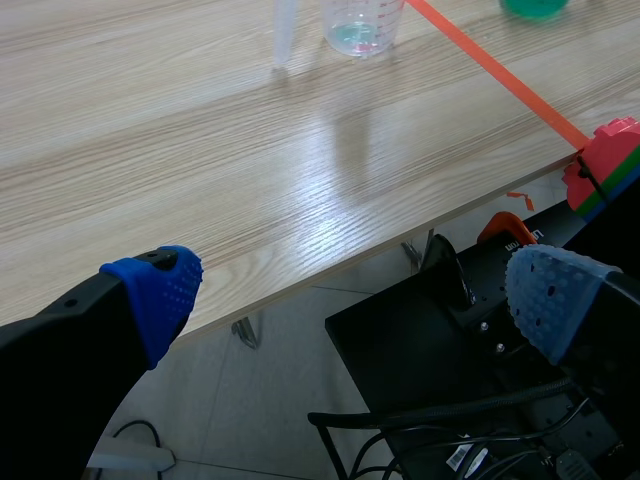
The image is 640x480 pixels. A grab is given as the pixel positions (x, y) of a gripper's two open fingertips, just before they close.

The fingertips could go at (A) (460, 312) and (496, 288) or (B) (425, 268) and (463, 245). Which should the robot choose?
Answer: B

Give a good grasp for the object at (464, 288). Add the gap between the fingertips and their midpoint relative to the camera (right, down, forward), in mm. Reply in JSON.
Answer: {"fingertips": [[442, 274], [463, 262]], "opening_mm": 32, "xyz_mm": [166, 27, 504]}

